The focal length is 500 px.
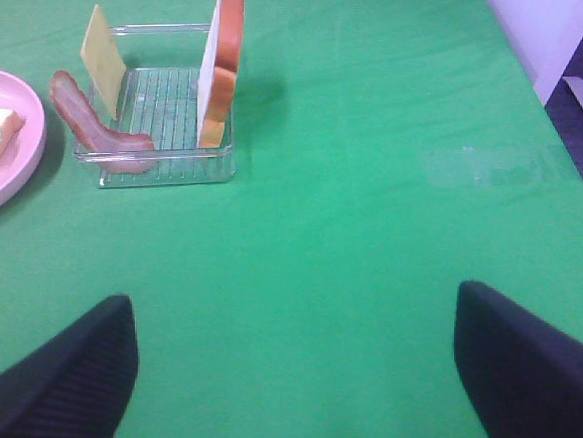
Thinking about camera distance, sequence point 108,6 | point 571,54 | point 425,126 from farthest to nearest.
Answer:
point 108,6 → point 571,54 → point 425,126

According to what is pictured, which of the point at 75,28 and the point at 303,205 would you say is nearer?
the point at 303,205

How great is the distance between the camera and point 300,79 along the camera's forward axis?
1.800ft

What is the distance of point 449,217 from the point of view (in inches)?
17.36

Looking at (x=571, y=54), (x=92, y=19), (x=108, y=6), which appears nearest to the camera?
(x=92, y=19)

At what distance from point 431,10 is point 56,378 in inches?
25.97

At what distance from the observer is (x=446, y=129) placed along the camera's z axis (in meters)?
0.507

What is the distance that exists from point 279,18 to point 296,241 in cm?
33.0

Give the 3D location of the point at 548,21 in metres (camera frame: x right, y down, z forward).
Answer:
(0.289, -0.223, 0.565)

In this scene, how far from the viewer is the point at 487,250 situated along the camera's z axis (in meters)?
0.423

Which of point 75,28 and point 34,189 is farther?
point 75,28

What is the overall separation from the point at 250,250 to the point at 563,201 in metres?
0.283

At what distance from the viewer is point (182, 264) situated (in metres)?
0.407

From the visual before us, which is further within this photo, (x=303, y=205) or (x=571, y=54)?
(x=571, y=54)

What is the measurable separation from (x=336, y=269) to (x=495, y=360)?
30.5 cm

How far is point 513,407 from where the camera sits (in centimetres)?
9.8

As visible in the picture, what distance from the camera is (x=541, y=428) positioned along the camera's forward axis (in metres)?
0.088

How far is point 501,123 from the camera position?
514 mm

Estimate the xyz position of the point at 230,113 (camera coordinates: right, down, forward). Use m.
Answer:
(-0.055, -0.094, 0.444)

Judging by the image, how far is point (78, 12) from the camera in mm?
610

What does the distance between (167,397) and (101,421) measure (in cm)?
26.2

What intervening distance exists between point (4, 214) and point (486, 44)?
21.36 inches

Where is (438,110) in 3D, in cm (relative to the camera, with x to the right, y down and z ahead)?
(15.4, -11.4, 52.4)
